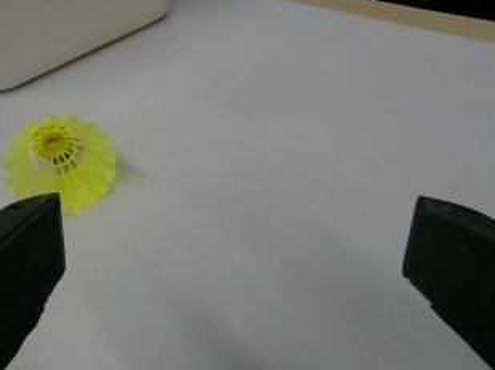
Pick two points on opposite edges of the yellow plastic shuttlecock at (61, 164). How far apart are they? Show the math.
Physical span ≈ 6.4 cm
Endpoints: (5, 164), (114, 164)
Span in pixels = 114 − 5 = 109 px
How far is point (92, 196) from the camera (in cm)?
23.4
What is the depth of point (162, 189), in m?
0.228
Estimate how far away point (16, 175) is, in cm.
21.0
